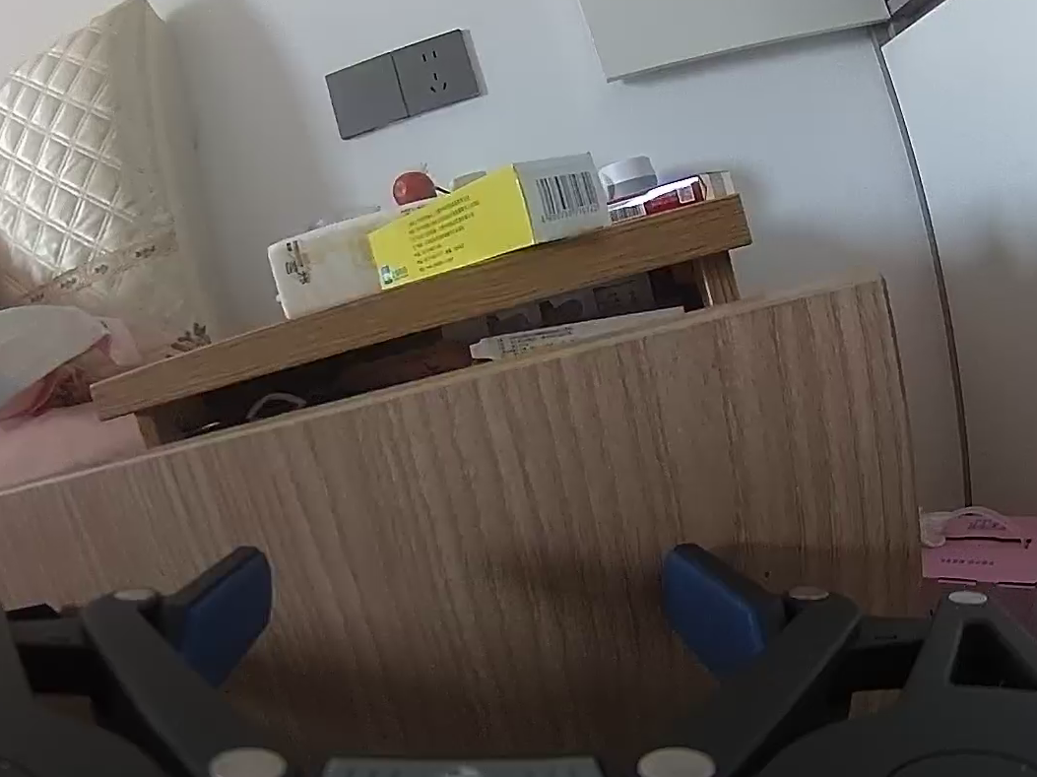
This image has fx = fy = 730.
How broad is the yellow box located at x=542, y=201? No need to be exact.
about 39 millimetres
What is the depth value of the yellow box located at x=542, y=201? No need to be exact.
about 332 millimetres
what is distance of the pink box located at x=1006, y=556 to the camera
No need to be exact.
about 487 millimetres
